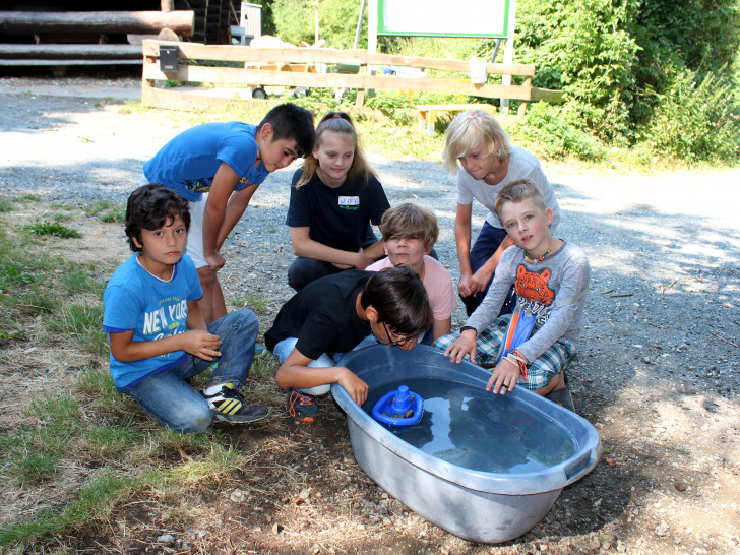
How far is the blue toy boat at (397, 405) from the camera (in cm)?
239.1
